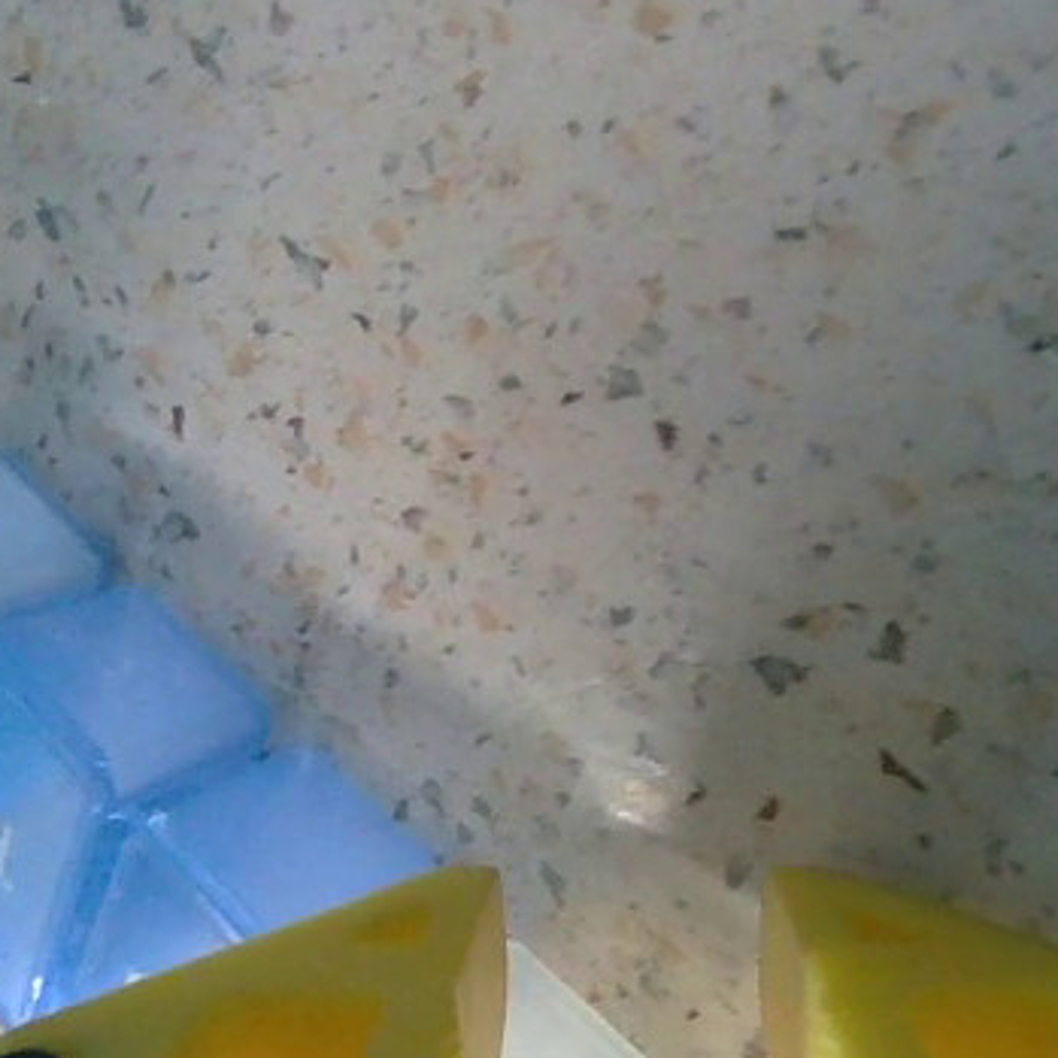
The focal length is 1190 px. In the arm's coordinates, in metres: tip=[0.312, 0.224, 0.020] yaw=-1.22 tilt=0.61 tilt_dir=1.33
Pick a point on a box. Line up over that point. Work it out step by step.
Box: at (65, 716)
Where the gripper would land: (693, 872)
Gap right in the image ~ -0.053 m
Gap up in the image ~ 0.011 m
Image right, in the arm's axes = (cos(yaw), sin(yaw)) = (cos(-1.22), sin(-1.22)) = (0.344, -0.939)
Image up, in the arm's axes = (-sin(yaw), cos(yaw)) = (0.939, 0.344)
Move = gap right * image right + gap up * image up = -0.053 * (0.344, -0.939) + 0.011 * (0.939, 0.344) = (-0.008, 0.054) m
Target = tip + move = (0.312, 0.224) + (-0.008, 0.054) = (0.304, 0.278) m
Length of the move = sqrt((-0.008)**2 + 0.054**2) = 0.055 m
Lined up before the move (within 0.02 m)? 0.055 >= 0.02, so no
